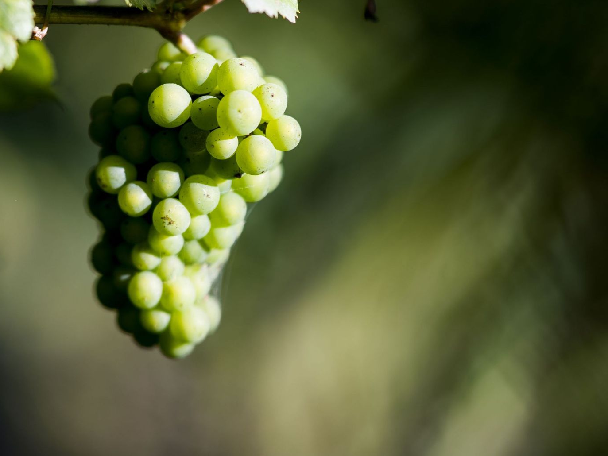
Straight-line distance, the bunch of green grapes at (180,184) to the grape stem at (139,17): 0.058 m.
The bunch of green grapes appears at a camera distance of 0.250 m.
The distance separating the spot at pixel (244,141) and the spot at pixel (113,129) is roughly 0.059 m.
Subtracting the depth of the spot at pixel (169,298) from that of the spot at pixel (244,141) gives -0.045 m.
